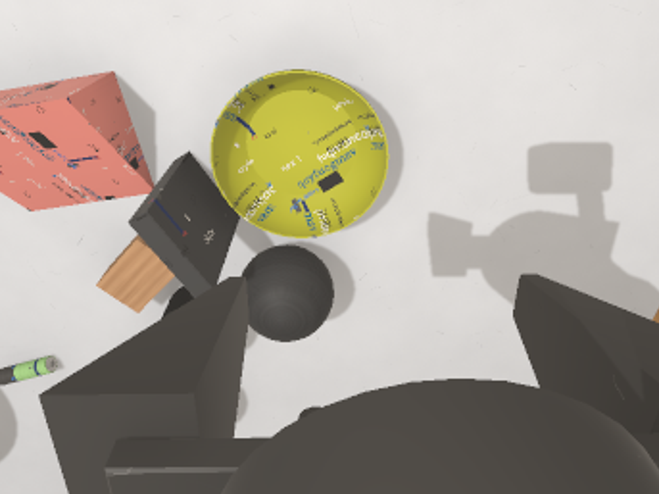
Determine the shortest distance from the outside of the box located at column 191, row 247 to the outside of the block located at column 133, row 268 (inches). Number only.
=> 1.5
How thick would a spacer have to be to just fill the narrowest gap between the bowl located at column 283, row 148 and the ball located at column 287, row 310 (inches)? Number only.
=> 0.5
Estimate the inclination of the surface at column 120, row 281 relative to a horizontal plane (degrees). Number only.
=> 1
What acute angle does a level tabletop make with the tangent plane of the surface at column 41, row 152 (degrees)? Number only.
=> 37
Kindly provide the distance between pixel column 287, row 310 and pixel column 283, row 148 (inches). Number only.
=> 4.1
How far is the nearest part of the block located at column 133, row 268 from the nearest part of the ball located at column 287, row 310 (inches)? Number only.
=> 1.7
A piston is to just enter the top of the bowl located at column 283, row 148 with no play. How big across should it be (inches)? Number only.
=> 4.2
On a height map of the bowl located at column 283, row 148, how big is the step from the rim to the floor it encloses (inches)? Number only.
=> 1.1
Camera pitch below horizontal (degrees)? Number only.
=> 59
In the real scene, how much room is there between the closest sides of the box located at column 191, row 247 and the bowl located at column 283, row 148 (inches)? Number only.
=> 0.5
